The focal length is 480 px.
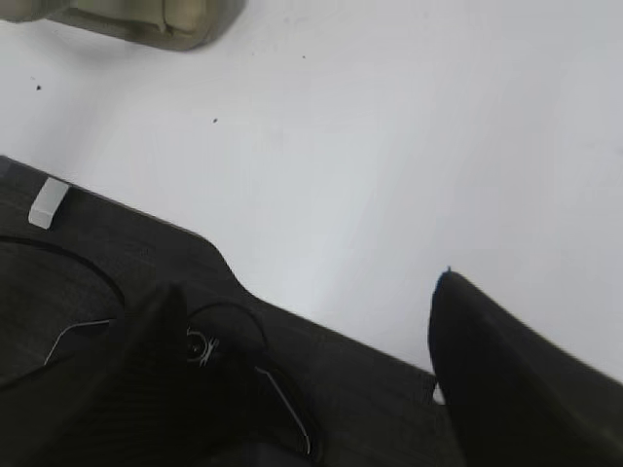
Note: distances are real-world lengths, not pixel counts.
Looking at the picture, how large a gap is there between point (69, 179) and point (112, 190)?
34 mm

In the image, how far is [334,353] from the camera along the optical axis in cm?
96.9

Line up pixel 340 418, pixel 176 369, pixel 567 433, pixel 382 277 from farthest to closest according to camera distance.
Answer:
pixel 340 418 > pixel 382 277 > pixel 176 369 > pixel 567 433

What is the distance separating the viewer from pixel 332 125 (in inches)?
13.40

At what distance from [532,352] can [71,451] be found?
0.073 meters

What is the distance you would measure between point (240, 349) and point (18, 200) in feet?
2.193

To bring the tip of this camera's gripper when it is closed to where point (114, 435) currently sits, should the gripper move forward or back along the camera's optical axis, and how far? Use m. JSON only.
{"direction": "back", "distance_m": 0.040}

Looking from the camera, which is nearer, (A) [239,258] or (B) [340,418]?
(A) [239,258]

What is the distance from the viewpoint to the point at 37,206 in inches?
44.04

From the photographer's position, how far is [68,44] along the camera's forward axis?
380mm

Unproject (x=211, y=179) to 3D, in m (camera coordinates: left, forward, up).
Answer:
(0.072, 0.337, 0.026)

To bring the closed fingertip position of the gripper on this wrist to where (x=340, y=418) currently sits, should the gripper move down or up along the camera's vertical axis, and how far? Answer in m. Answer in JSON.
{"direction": "down", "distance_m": 0.372}

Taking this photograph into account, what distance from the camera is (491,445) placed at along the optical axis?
8.9 cm

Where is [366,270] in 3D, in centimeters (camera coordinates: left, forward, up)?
(-3.4, 30.9, -3.6)

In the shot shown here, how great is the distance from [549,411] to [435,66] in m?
0.314

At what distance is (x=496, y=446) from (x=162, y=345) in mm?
69

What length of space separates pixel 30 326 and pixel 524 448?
1238mm

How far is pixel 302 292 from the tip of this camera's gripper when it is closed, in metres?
0.190

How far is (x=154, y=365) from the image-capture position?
0.100 metres

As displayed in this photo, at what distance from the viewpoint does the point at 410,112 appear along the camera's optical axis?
0.338 metres

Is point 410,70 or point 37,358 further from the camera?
point 37,358

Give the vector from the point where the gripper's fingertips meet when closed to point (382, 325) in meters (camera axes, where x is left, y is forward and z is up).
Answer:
(-0.044, 0.178, -0.043)

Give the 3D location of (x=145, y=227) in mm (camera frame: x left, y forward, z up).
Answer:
(390, 1112, -27)

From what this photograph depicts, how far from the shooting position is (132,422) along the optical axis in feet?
0.294

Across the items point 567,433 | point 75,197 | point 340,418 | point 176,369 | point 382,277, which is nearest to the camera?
point 567,433

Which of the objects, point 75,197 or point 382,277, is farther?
point 75,197

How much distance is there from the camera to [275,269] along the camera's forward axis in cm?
31.5
